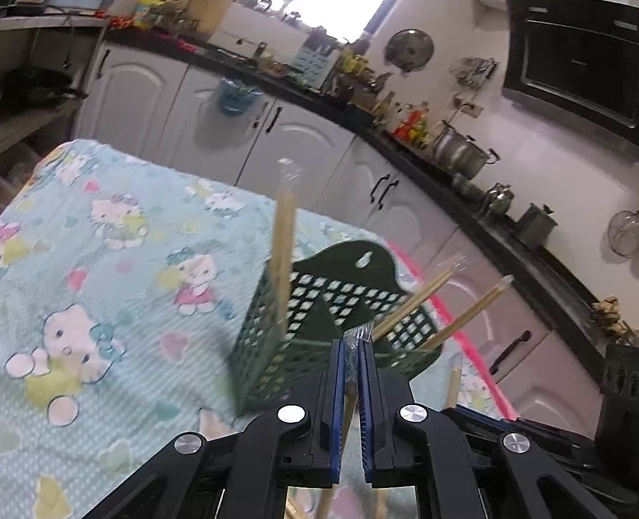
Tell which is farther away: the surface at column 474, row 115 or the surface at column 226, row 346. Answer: the surface at column 474, row 115
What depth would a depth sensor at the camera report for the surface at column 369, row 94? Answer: 177.2cm
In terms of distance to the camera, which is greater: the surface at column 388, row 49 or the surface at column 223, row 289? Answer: the surface at column 388, row 49
